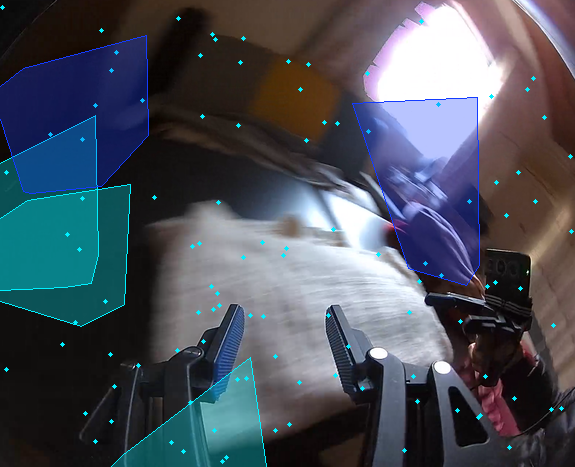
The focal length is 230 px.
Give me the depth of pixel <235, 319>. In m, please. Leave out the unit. 0.106
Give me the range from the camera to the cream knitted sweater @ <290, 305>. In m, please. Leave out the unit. 0.216
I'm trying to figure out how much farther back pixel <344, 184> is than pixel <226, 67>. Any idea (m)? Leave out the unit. 0.281
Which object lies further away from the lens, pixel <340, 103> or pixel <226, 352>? pixel <340, 103>
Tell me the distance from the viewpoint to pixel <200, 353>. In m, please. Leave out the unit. 0.073
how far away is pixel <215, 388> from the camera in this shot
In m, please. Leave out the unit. 0.065
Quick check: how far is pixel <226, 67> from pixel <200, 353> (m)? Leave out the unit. 1.124
